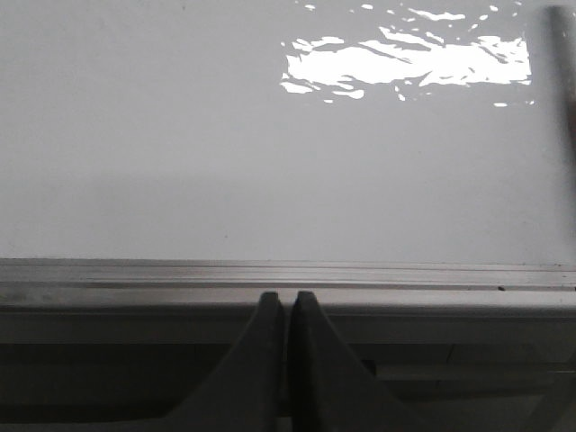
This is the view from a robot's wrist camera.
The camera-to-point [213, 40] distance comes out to 8 inches.
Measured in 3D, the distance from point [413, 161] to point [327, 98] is 2 inches.
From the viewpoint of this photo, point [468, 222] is 8 inches away.
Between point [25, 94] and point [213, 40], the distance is 3 inches.
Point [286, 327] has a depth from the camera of 4 inches.
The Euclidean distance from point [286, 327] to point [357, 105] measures 5 inches.
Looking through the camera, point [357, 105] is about 8 inches away.
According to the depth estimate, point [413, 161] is 8 inches from the camera.
